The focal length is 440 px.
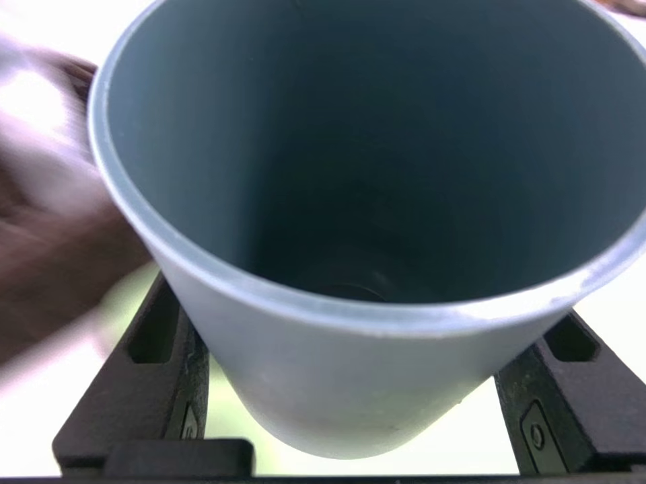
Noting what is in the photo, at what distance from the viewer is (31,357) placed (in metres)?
0.264

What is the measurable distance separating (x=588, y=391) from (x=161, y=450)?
0.210 ft

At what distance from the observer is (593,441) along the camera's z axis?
0.204 ft

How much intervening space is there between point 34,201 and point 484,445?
0.386 meters

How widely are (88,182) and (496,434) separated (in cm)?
35.3

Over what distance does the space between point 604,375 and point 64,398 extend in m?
0.276

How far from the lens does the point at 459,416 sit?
233 millimetres

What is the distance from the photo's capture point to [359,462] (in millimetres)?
218

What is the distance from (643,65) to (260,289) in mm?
56

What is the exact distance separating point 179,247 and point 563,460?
6.7cm

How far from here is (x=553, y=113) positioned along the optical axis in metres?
0.071

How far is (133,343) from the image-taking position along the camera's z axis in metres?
0.075

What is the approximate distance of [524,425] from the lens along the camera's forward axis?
3.23 inches

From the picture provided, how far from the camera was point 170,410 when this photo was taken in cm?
6.4

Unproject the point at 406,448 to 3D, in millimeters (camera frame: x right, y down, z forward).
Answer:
(42, 105, 223)

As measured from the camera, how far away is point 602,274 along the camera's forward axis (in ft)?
0.136

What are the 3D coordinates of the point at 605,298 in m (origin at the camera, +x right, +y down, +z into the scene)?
(0.182, 0.037, 0.288)

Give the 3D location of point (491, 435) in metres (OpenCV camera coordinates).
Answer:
(0.086, 0.099, 0.225)
